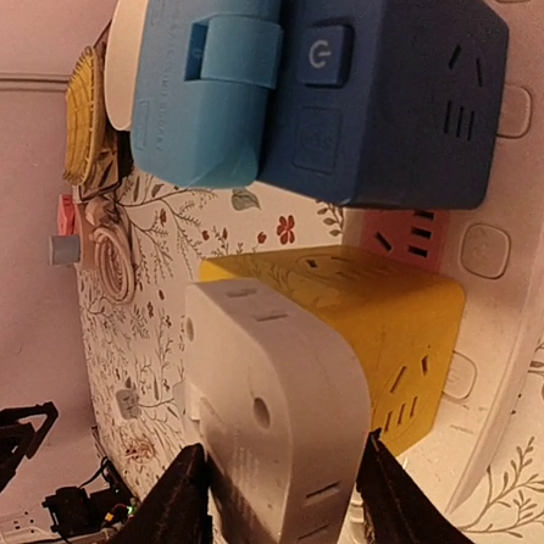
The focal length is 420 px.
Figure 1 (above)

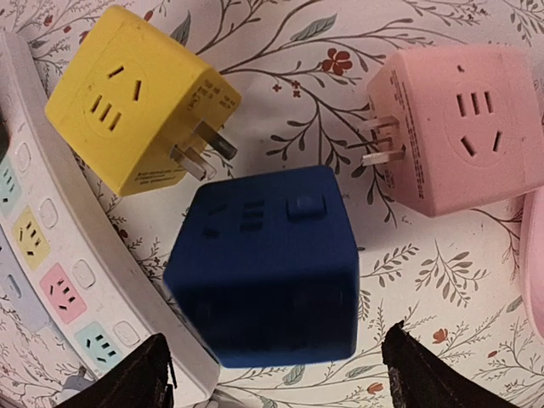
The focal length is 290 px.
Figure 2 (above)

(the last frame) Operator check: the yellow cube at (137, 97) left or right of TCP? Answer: The yellow cube at (137, 97)? left.
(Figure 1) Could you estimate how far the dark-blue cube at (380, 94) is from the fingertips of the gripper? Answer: Looks like 8.5 cm.
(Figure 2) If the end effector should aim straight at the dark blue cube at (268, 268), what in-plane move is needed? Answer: 0.3 cm to the left and 3.7 cm up should do it.
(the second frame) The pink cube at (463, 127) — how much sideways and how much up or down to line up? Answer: Slide 6.2 cm to the right and 7.5 cm up.
